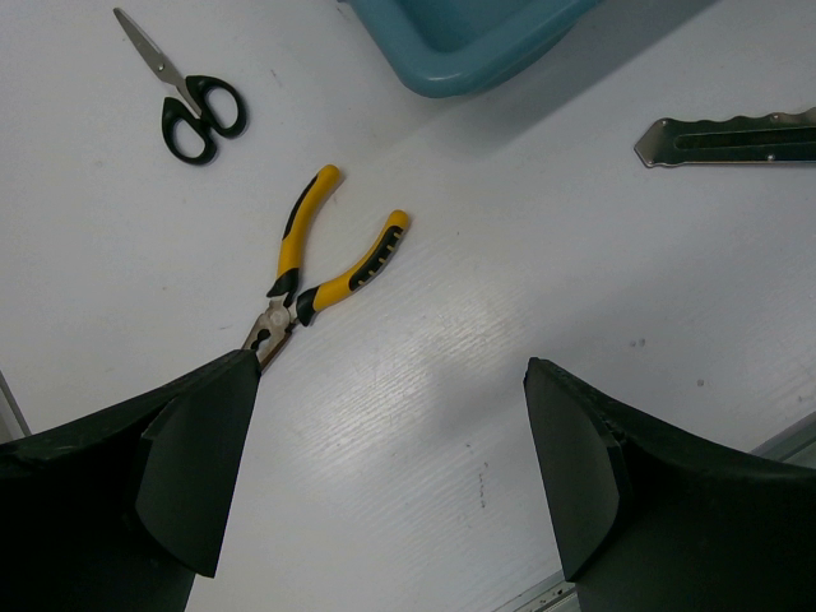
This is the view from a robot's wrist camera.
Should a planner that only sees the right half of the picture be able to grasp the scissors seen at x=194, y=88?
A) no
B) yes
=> A) no
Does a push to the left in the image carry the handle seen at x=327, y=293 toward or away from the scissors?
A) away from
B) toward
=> B) toward
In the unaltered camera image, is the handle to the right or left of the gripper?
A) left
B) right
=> A) left
